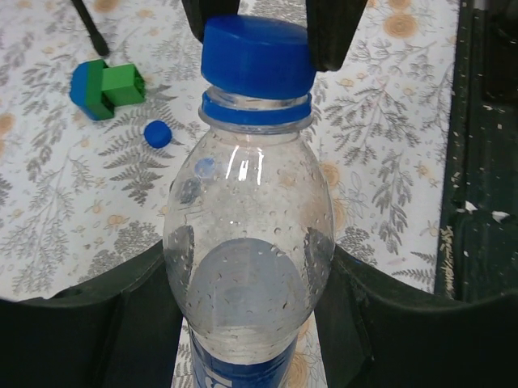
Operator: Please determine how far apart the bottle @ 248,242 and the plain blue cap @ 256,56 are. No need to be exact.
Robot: approx 2 inches
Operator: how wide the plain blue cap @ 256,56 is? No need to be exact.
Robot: I'd say 1 inch.
